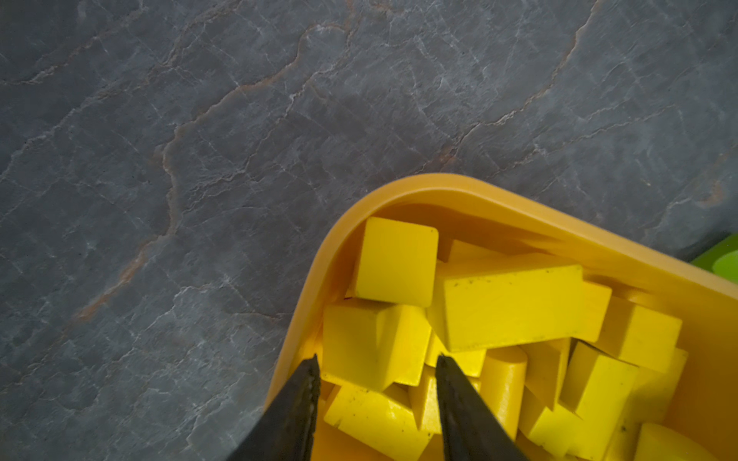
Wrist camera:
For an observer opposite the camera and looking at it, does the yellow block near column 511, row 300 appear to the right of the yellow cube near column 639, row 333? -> yes
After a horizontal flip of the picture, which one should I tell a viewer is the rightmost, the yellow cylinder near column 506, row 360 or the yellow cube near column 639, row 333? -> the yellow cylinder
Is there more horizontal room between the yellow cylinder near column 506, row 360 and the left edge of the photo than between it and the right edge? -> yes
